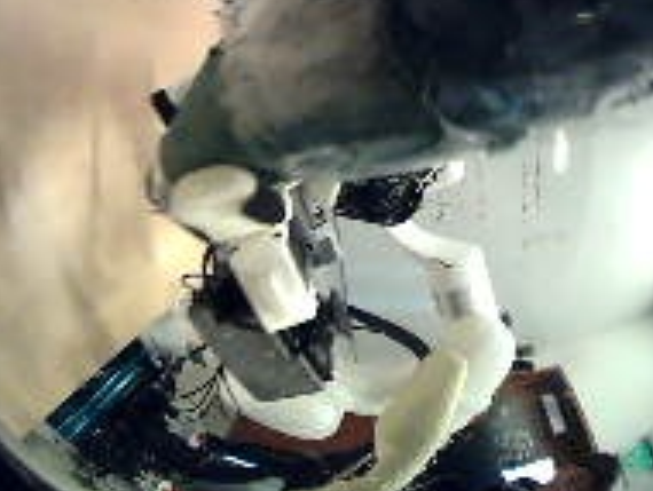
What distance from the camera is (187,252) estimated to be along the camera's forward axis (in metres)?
0.604

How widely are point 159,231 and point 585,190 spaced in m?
1.530

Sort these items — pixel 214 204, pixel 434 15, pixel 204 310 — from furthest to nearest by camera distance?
pixel 204 310 > pixel 214 204 > pixel 434 15

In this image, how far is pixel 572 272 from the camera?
0.965 m

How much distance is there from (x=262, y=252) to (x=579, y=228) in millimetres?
1407

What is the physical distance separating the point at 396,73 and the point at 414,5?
1.2 cm

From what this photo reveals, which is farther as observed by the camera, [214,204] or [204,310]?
[204,310]

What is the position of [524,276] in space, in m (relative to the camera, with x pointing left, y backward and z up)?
(-0.891, -1.049, -0.216)

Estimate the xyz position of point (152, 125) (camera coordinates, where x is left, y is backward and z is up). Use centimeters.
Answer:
(36.6, -44.5, 21.1)

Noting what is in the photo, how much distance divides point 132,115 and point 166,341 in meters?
0.461

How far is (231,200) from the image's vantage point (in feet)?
0.207

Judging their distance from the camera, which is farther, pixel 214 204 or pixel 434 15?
pixel 214 204

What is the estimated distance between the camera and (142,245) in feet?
1.569

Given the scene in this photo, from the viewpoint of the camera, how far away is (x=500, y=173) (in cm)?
92.1

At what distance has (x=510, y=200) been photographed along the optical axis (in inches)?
37.44

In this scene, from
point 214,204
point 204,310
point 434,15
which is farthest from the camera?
point 204,310

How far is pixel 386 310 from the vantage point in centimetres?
146.9

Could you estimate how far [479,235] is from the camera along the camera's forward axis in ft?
3.436

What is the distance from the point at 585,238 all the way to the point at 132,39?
5.685ft

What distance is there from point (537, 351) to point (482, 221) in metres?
0.860

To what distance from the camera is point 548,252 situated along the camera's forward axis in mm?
975

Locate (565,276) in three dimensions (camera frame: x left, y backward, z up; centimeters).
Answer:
(-110.7, -98.3, -25.9)
